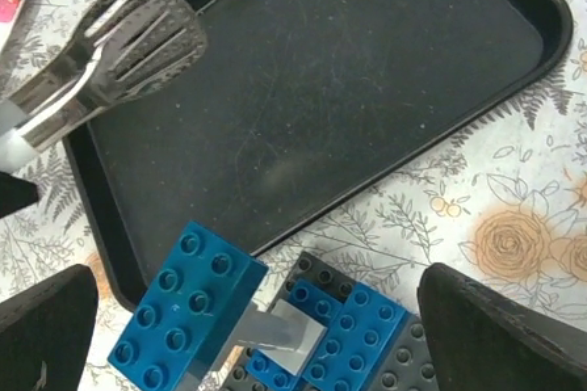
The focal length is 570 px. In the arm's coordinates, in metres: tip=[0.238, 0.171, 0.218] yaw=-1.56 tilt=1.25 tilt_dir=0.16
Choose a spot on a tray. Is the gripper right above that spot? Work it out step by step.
Tray: at (384, 20)
Spot straight below the gripper: (405, 348)
Gap right in the picture ≈ 0.003 m
Gap up in the picture ≈ 0.228 m
Picture right, in the arm's axes = (cos(yaw), sin(yaw)) = (cos(-1.56), sin(-1.56)) = (0.011, -1.000)
Picture up, in the arm's axes = (-sin(yaw), cos(yaw)) = (1.000, 0.011)
Move = gap right × picture right + gap up × picture up = 0.003 × (0.011, -1.000) + 0.228 × (1.000, 0.011) = (0.228, 0.000) m
Goal = tip + move = (0.238, 0.171) + (0.228, 0.000) = (0.466, 0.171) m
Length of the move = √(0.228² + 0.000²) = 0.228 m
Lined up (within 0.02 m)? 0.228 ≥ 0.02, so no
